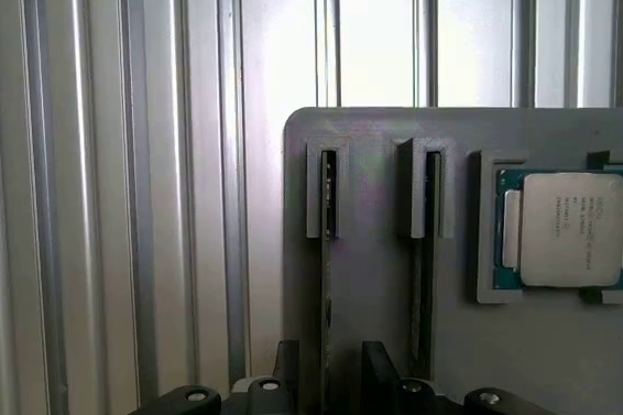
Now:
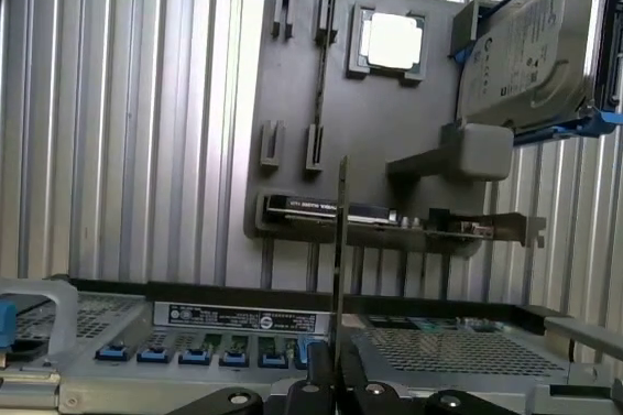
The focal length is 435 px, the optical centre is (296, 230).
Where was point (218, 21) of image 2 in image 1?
[198, 214]
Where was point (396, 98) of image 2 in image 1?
[578, 332]
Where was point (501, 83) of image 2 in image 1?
out of view
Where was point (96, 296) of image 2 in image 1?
out of view
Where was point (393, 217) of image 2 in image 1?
out of view
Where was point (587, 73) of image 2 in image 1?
out of view
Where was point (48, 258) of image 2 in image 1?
out of view
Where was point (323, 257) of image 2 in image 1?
out of view
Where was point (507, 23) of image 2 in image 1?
out of view
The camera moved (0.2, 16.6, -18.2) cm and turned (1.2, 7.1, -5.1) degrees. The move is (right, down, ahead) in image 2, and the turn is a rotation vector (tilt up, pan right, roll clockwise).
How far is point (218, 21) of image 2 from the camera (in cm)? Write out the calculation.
Same point in image 1: (198, 214)
Lens distortion: small
With the camera's turn undone = (198, 214) rotated by (-1.2, -7.1, 5.1) degrees = (141, 211)
Disparity in y = 211 - 21 = 190 px
Pixels from centre = 211 - 230 = -19 px
Depth = (focal length * move down - pixels from centre * move ahead) / disparity = (435 * 16.6 - (-19) * (-18.2)) / 190 = (7221 - 345.8) / 190 = 6875.2 / 190 = 36.2 cm
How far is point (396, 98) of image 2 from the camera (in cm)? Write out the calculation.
Same point in image 1: (578, 332)
Lens distortion: small
With the camera's turn undone = (578, 332) rotated by (-1.2, -7.1, 5.1) degrees = (498, 355)
Disparity in y = 355 - 98 = 257 px
Pixels from centre = 355 - 230 = 125 px
Depth = (focal length * move down - pixels from centre * move ahead) / disparity = (435 * 16.6 - 125 * (-18.2)) / 257 = (7221 - (-2275)) / 257 = 9496 / 257 = 36.9 cm
